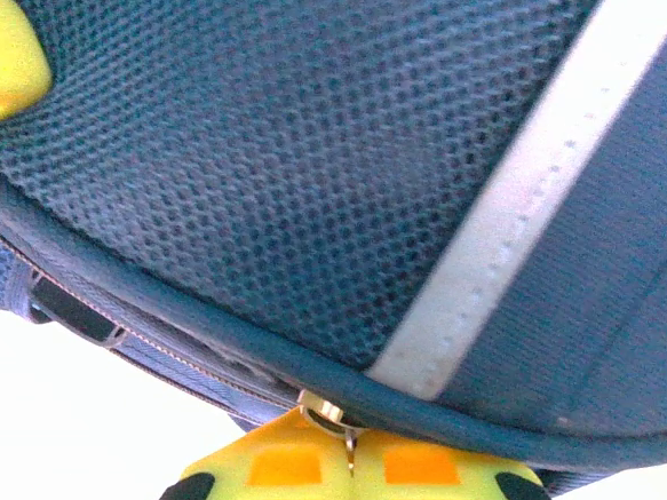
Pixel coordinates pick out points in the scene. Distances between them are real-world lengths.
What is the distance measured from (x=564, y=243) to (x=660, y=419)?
0.039m

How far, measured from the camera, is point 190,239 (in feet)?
0.219

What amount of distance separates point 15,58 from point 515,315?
0.261 feet

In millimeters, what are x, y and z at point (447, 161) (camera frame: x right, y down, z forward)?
(16, -12, 62)

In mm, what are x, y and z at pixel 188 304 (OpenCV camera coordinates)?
(-22, 8, 67)

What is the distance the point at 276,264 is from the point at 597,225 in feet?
0.155

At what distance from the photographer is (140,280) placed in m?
0.067

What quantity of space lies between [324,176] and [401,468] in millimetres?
44

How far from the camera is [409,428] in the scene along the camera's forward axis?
6.6 centimetres

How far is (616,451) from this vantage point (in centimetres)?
7.1

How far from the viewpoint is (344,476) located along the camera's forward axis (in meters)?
0.062

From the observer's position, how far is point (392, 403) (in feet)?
0.213

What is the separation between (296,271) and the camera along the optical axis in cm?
6.7

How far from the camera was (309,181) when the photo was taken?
64 mm
